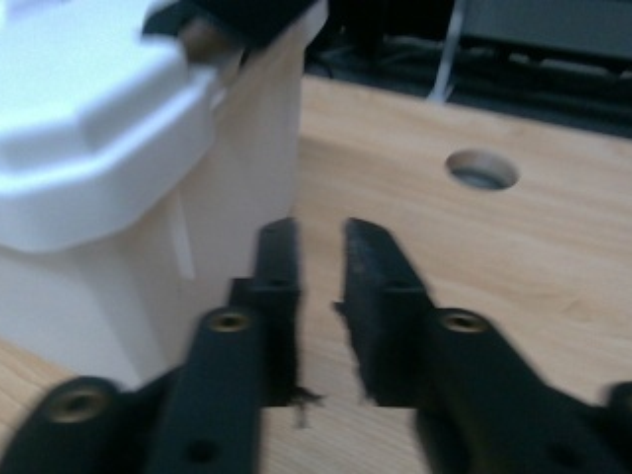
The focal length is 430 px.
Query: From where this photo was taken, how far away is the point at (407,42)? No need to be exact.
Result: 74 inches.
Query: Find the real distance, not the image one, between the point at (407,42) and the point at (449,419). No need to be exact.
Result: 81 inches.
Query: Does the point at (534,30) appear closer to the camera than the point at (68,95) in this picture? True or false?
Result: False.
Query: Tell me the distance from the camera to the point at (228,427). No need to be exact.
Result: 2 inches.
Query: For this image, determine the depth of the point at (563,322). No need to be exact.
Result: 9 inches.
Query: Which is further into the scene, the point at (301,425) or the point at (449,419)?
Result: The point at (301,425).
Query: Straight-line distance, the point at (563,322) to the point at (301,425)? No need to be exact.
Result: 6 inches.
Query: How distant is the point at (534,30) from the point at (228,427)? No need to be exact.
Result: 67 inches.
